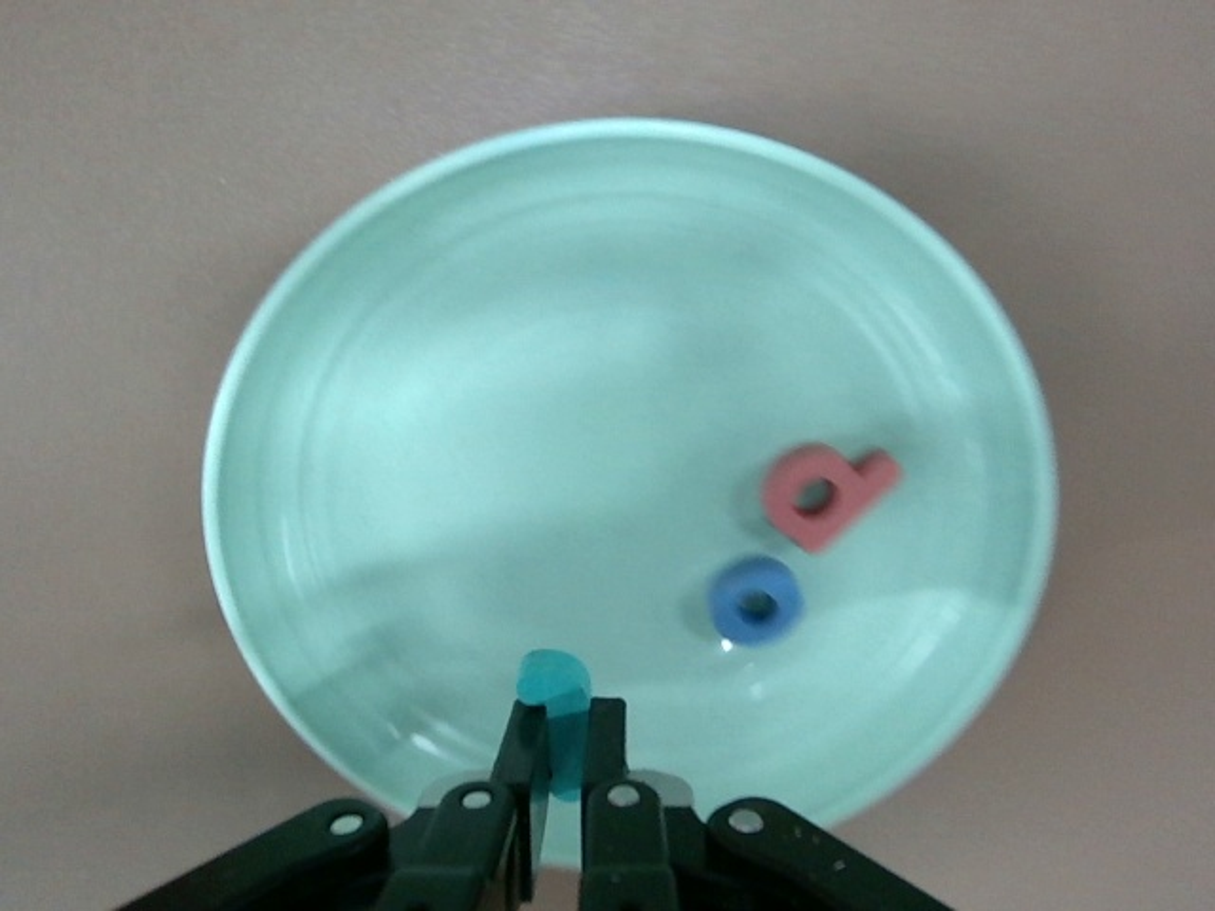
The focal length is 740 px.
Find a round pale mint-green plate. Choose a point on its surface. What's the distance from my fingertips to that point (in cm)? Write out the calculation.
Where the fingertips would meet: at (567, 741), depth ≈ 16.4 cm
Round pale mint-green plate: at (507, 407), depth ≈ 18.2 cm
Forward = object depth - fingertip depth = 18.2 - 16.4 = 1.8 cm
Right of the fingertips ≈ -1.6 cm
Down from the fingertips ≈ -7.6 cm
Straight-line distance = sqrt(forward^2 + right^2 + down^2) = sqrt(1.8^2 + (-1.6)^2 + (-7.6)^2) = 8.0 cm
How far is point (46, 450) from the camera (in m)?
0.189
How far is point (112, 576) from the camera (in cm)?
20.3
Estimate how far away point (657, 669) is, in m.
0.210
